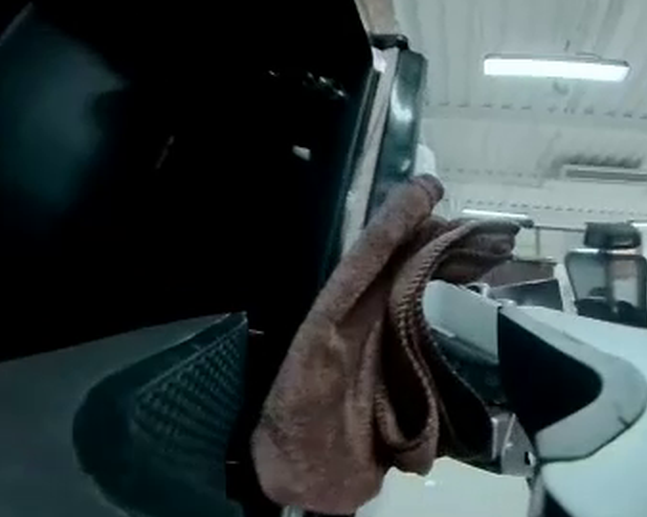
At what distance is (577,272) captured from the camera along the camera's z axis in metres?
1.307

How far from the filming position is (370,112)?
32.2 cm

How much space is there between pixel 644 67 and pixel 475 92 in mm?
1707

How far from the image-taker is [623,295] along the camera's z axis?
1100 millimetres

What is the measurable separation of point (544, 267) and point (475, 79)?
1904 millimetres

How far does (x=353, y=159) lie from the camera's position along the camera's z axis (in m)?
0.309

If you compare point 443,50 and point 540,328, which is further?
point 443,50

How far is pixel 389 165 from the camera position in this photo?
0.991ft

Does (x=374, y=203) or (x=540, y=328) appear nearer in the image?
(x=540, y=328)

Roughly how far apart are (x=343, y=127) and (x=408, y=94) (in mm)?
96

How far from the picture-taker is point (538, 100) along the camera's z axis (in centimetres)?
211.8

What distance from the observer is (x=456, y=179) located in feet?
12.087

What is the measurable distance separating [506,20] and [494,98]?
40.64 inches

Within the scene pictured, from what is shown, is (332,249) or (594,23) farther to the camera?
(594,23)

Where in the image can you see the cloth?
[351, 389]

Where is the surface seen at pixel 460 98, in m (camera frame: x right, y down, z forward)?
(1.429, -1.634, 2.471)

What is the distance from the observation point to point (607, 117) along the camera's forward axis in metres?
1.948

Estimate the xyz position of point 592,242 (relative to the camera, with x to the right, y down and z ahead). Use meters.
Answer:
(1.467, 0.019, 1.217)
